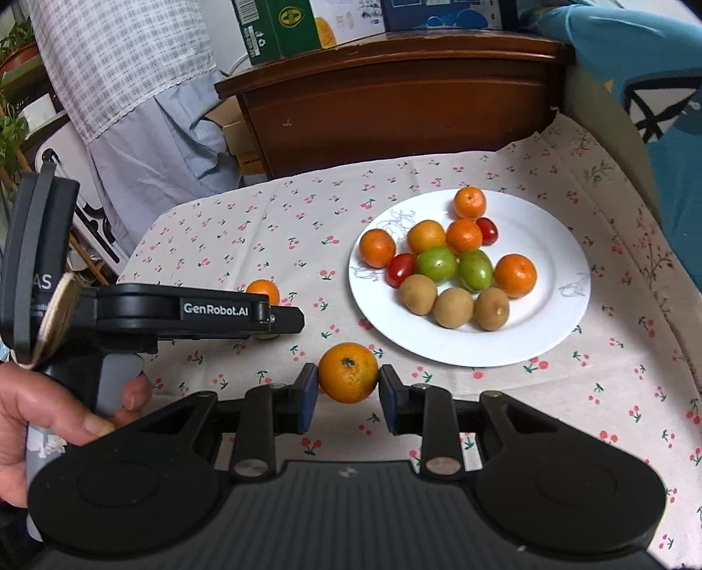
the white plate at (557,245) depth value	9.7 in
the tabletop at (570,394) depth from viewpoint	6.7 in
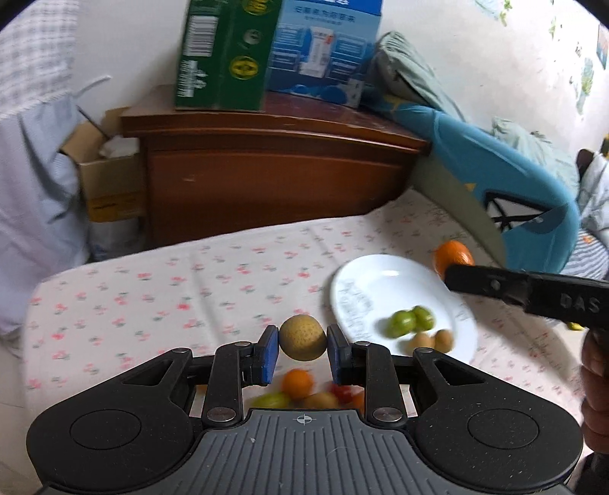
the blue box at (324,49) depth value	18.8 in
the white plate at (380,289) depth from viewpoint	14.7 in
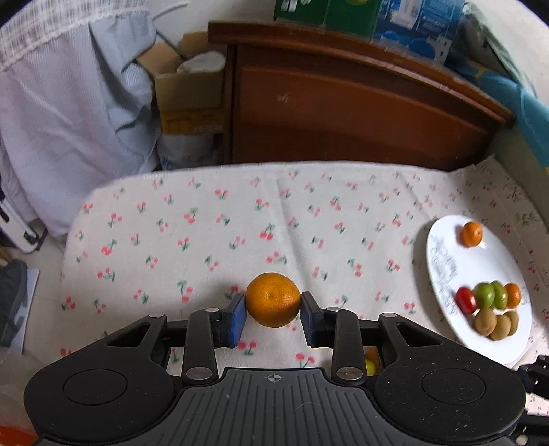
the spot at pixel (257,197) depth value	10.5 in
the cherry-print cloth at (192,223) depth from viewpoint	9.3 in
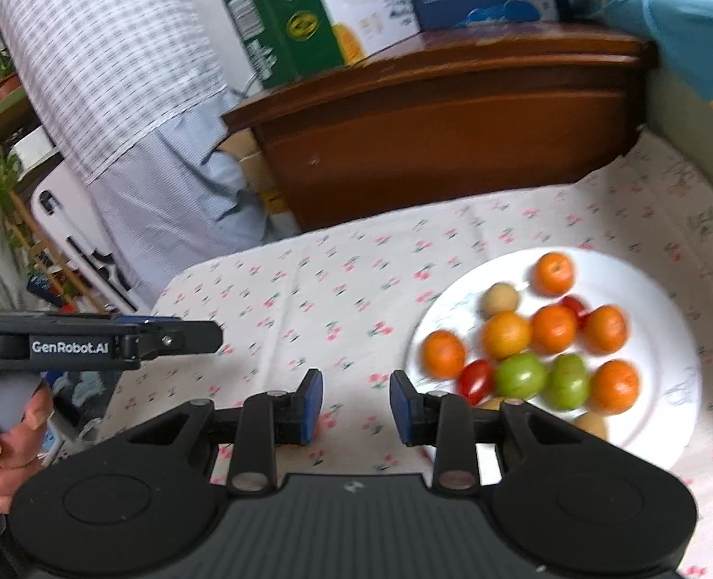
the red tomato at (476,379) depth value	7.8 in
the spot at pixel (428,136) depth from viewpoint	13.7 in
